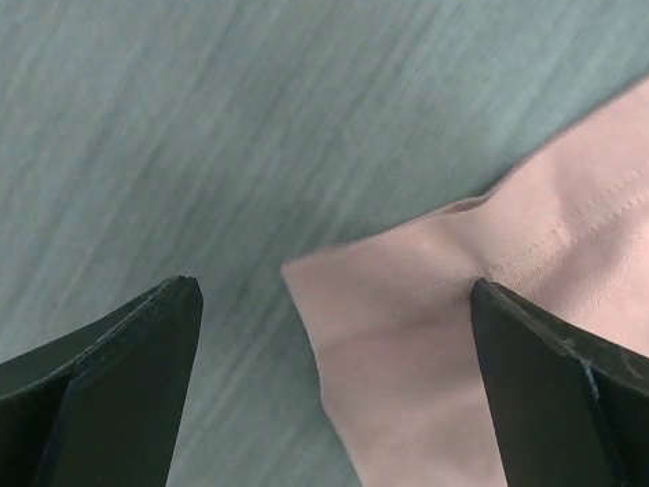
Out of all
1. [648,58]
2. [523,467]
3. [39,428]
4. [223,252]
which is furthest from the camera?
[223,252]

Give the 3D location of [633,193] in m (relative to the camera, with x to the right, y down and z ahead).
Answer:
(0.083, -0.013, 0.141)

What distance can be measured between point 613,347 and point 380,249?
7.3 cm

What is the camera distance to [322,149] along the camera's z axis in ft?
0.514

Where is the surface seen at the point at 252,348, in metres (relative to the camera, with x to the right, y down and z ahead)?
(-0.022, 0.032, 0.168)

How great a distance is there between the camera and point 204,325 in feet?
0.559

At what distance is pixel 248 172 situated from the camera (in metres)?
0.162

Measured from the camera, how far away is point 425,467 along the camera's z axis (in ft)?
0.528

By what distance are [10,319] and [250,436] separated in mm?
90

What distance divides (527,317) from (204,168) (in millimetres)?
103

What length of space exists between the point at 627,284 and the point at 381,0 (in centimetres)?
10.4

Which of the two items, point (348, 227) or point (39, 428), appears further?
point (348, 227)

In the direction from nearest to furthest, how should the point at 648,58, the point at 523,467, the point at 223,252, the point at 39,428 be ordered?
the point at 39,428 → the point at 523,467 → the point at 648,58 → the point at 223,252

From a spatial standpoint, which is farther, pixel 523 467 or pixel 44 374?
pixel 523 467

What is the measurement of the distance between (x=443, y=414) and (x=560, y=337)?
0.224ft

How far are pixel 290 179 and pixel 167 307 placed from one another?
5.5 cm

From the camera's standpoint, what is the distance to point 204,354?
0.172 m

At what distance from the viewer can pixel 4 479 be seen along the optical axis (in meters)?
0.066

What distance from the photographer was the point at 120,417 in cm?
9.9

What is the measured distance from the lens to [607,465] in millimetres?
74

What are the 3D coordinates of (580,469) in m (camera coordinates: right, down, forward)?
(0.040, 0.035, 0.083)

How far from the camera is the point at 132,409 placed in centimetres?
10.4

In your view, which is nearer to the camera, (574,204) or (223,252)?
(574,204)
